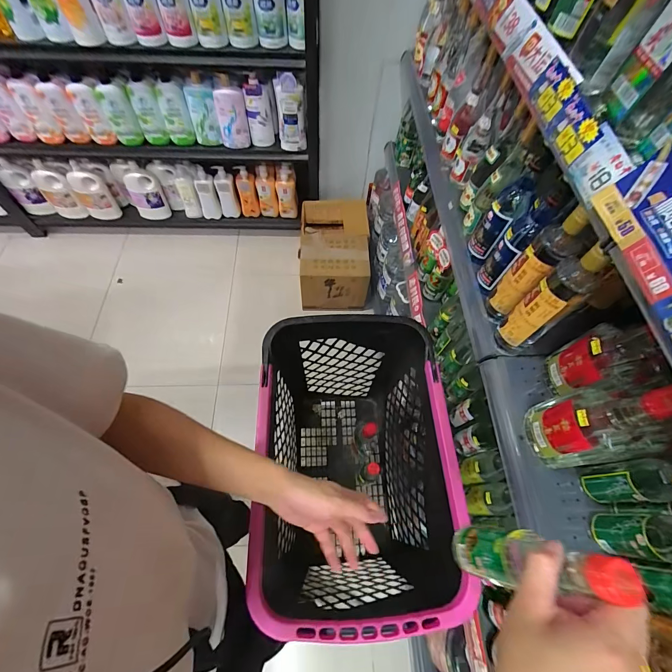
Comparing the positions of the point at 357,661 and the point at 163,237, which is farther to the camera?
the point at 163,237

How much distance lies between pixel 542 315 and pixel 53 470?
1.993 feet

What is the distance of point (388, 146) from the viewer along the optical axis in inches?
53.41

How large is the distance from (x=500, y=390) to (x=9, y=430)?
0.701 m

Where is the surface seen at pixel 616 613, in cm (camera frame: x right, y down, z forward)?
(19.6, 19.4, 23.4)

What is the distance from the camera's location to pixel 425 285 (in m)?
1.048

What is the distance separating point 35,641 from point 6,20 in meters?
1.494

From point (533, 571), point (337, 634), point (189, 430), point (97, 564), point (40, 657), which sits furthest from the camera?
point (337, 634)

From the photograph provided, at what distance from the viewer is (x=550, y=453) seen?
20.21 inches

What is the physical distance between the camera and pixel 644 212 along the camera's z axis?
33.7cm

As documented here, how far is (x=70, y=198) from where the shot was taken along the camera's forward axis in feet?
4.709

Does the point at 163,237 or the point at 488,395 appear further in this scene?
the point at 163,237

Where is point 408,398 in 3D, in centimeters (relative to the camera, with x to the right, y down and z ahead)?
(17.9, 15.4, 82.5)

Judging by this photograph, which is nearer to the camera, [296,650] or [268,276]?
[296,650]

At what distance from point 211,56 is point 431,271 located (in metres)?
0.941

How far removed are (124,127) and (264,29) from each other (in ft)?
1.920

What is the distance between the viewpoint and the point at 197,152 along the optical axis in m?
1.304

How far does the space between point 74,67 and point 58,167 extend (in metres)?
0.428

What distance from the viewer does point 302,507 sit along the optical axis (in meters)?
0.399

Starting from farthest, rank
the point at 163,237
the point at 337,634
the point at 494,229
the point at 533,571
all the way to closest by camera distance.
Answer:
the point at 163,237
the point at 494,229
the point at 337,634
the point at 533,571

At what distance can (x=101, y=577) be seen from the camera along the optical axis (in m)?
0.228

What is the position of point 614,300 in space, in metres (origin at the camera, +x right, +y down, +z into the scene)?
(0.531, -0.067, 0.638)

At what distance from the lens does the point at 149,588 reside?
272mm
